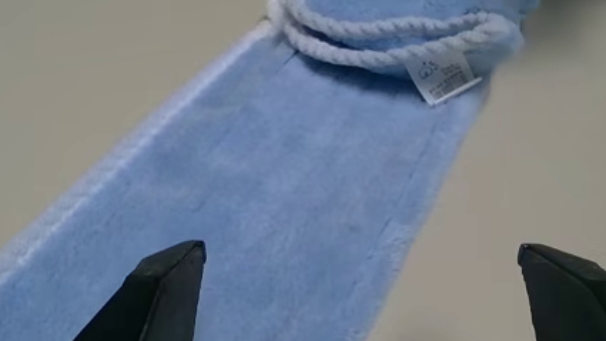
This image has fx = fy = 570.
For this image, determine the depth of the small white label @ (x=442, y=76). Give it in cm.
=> Roughly 22.3 cm.
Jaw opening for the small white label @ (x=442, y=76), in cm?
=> About 2.1 cm.
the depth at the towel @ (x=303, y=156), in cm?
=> Somewhere near 20.3 cm.
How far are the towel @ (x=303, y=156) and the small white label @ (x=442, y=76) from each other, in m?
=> Roughly 0.067 m in a straight line.
